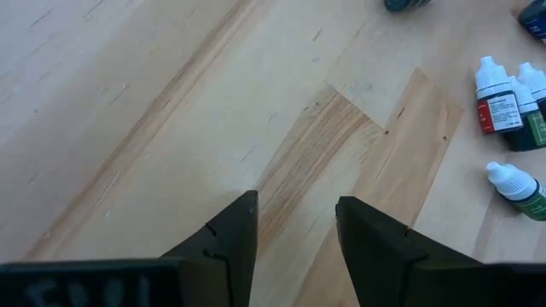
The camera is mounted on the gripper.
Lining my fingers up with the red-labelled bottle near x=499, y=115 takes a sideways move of 5 inches right.
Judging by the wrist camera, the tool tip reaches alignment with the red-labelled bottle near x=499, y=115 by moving up.
